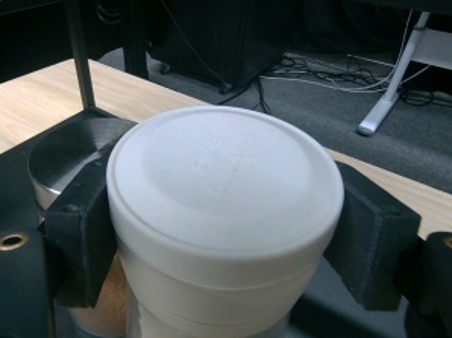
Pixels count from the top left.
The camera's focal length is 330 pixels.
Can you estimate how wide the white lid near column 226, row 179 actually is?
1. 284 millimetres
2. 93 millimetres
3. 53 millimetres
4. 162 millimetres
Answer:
3
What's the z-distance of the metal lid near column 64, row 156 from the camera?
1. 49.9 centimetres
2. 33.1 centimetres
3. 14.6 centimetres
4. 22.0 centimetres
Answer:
3
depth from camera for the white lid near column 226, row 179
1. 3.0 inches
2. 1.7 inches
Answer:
1
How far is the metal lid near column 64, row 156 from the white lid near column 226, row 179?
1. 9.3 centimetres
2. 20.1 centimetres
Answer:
1
